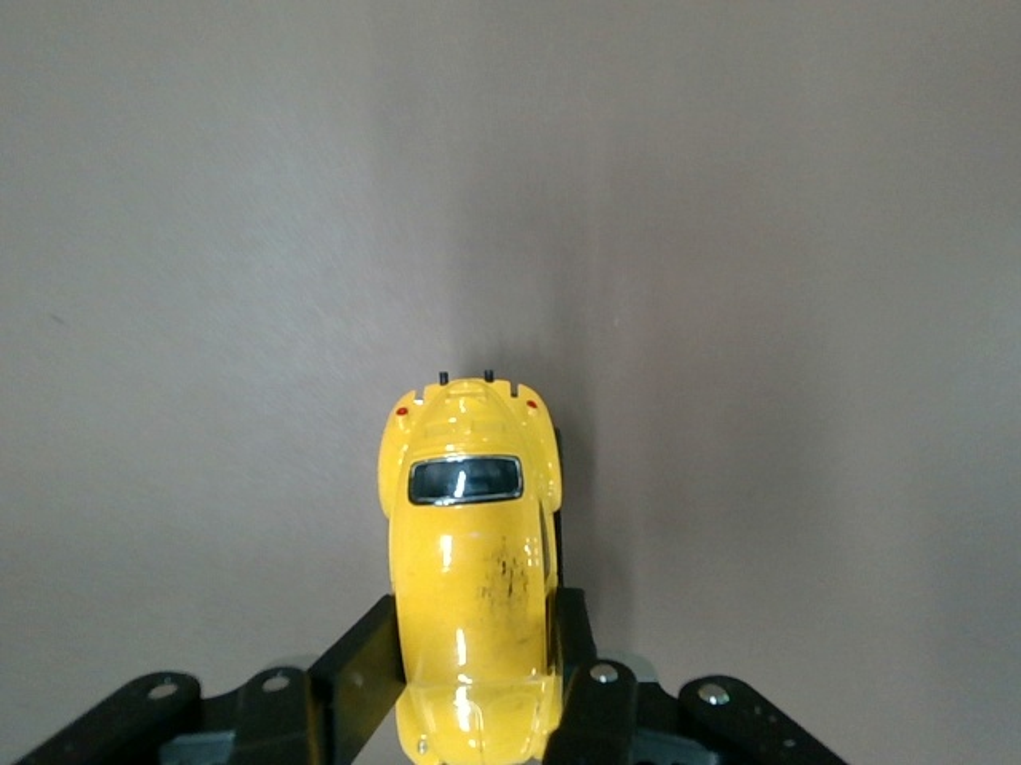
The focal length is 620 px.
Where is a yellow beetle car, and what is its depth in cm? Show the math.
Pixel: (469, 458)
Edge pixels: (391, 568), (557, 568)
Size in the image = 557 − 391 = 166 px
Real size ≈ 3.9 cm
Distance from the camera = focal length × real size ÷ size in the image = 620 × 3.9 ÷ 166 = 14.6 cm
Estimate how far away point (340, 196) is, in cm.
20.5
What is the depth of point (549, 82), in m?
0.20
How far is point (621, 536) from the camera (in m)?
0.22
